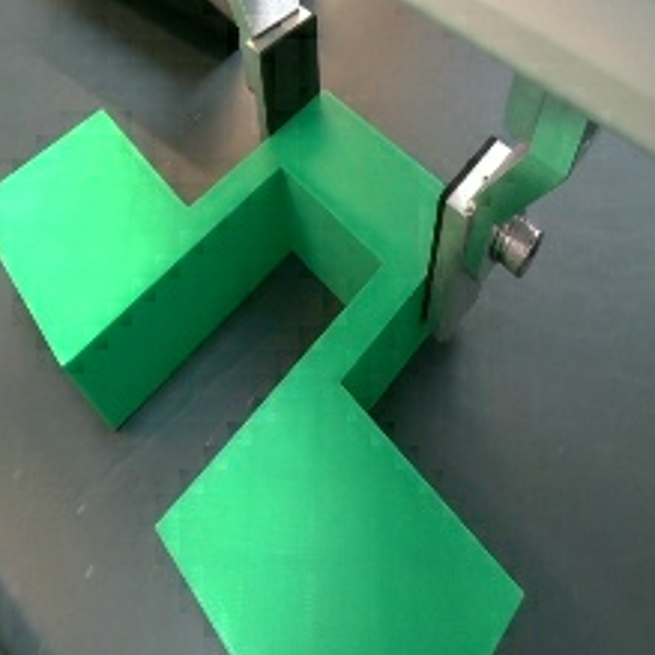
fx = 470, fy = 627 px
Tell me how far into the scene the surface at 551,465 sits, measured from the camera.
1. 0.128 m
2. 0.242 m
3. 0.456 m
1.
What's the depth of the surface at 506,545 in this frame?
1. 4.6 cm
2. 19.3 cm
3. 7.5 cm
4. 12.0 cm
4.
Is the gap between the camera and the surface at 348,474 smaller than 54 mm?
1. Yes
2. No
2.
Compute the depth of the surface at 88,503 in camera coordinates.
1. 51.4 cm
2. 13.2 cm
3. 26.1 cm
2.
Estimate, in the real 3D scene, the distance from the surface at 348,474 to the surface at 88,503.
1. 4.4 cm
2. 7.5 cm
2.
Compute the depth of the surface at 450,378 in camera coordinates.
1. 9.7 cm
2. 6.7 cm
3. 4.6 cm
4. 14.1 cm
4.
